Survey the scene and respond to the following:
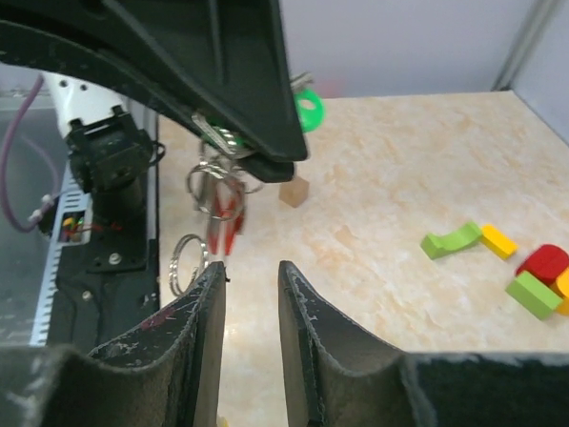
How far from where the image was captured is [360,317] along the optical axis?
47.8 cm

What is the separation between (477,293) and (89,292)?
46.2 cm

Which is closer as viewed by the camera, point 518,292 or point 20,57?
point 20,57

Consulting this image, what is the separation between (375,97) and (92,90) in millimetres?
538

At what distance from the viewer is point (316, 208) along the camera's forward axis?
0.587m

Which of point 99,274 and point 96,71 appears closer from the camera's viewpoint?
point 96,71

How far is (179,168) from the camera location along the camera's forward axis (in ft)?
2.015

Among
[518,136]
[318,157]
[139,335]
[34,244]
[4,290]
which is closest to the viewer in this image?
[139,335]

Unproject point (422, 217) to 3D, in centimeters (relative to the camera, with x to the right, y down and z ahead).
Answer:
(19.5, 0.6, 59.6)

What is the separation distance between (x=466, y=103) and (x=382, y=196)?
1.119ft

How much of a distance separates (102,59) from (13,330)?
39.8 cm

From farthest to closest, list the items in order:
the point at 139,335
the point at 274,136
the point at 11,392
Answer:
the point at 274,136 → the point at 139,335 → the point at 11,392

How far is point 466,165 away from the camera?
2.247 feet

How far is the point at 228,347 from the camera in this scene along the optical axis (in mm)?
438

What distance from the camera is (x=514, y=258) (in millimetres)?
560

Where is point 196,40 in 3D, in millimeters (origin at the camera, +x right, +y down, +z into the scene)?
(-29, -58, 136)

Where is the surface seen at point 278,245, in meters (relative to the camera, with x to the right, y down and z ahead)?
(-0.008, 0.041, 0.536)

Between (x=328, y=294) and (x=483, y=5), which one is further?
(x=483, y=5)

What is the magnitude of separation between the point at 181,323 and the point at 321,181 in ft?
1.793

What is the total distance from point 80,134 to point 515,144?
27.29 inches

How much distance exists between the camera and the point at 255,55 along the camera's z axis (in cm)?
14.2

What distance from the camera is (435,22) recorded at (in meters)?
0.774

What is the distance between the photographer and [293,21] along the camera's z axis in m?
0.712
